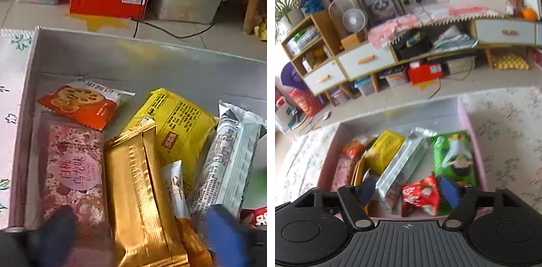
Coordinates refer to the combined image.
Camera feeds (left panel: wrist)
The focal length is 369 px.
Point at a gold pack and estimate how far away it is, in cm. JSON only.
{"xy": [142, 206], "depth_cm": 19.4}
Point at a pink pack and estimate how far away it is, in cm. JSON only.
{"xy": [73, 181], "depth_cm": 20.2}
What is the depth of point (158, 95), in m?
0.284
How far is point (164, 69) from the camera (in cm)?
31.5
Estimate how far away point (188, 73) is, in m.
0.322
